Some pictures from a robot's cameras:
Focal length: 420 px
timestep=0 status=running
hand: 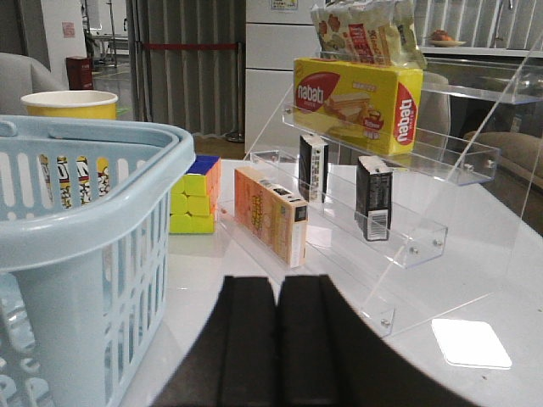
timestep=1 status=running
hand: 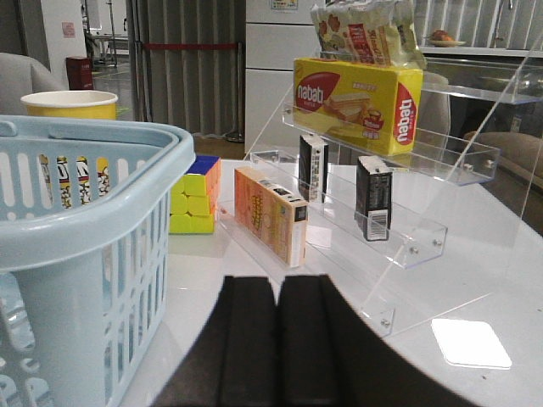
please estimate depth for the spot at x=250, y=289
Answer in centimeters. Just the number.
10.6
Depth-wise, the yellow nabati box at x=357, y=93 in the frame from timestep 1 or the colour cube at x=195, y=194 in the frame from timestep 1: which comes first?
yellow nabati box
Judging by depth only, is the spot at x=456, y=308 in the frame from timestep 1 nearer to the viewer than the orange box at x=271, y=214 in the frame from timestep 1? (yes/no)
Yes.
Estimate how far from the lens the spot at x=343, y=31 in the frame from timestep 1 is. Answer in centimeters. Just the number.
52.8
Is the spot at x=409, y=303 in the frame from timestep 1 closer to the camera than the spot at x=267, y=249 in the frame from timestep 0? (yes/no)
Yes.
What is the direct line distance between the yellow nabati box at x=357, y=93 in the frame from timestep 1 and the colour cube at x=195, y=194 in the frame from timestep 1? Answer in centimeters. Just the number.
24.4
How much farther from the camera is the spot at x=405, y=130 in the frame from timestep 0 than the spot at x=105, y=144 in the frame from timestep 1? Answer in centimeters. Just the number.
7.0
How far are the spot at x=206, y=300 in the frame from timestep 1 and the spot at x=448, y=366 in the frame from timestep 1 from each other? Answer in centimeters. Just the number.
24.0
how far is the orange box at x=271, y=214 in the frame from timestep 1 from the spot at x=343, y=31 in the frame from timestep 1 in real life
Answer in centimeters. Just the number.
24.6
